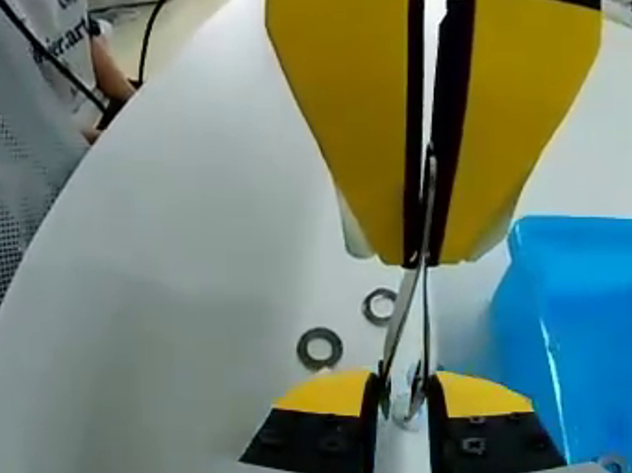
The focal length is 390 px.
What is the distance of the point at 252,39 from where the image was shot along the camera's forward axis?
0.361 metres

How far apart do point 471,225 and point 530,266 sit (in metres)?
0.078

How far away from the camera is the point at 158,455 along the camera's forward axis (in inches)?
5.31

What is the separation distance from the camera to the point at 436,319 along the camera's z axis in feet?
0.552

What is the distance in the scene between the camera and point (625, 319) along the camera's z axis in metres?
0.152

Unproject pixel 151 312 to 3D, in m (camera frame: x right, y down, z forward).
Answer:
(-0.081, 0.037, 0.177)

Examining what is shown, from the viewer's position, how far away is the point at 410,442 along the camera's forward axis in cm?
13.5

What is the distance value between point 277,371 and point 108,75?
765mm

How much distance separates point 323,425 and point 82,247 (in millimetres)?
188

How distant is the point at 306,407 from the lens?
8.7 centimetres

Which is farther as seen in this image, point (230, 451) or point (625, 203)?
point (625, 203)

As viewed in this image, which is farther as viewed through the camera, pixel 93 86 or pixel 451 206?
pixel 93 86

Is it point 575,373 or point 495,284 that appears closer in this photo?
point 575,373

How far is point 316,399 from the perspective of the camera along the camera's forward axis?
9.0cm

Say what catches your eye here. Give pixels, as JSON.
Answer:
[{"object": "thin metal tweezers", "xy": [417, 282]}]

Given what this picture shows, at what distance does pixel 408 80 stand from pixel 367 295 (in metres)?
0.136

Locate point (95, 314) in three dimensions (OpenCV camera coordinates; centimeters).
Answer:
(-11.5, 4.1, 17.6)

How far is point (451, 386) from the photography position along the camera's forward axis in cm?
9.2
